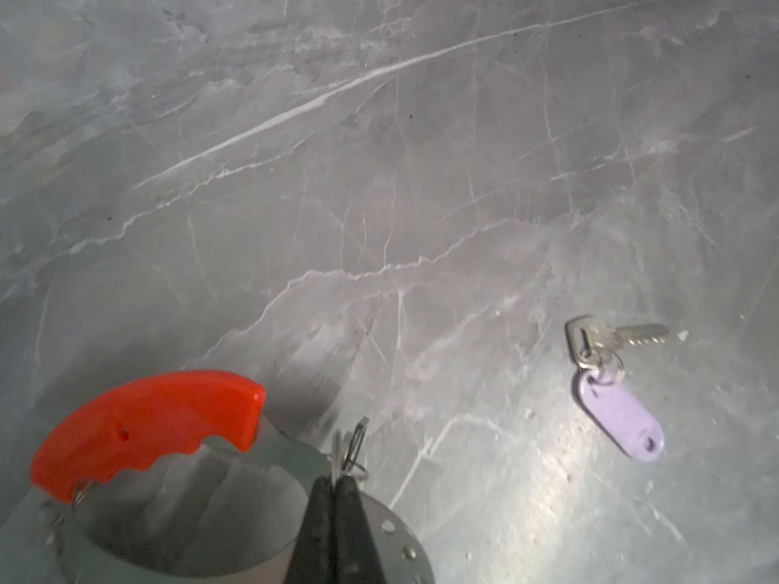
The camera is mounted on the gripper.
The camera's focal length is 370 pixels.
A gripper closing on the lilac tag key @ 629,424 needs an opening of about 0.9 inches.
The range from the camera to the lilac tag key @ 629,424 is 7.3 inches.
